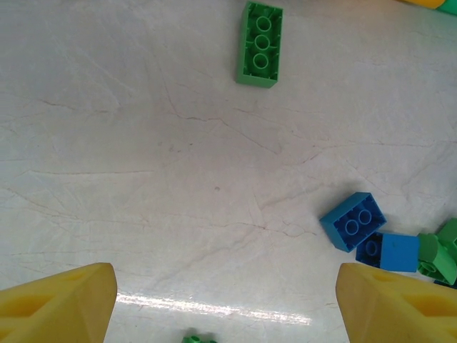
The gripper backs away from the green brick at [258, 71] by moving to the left.
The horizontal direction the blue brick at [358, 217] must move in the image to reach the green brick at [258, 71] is left.
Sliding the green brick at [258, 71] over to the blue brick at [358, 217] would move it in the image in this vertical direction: down.
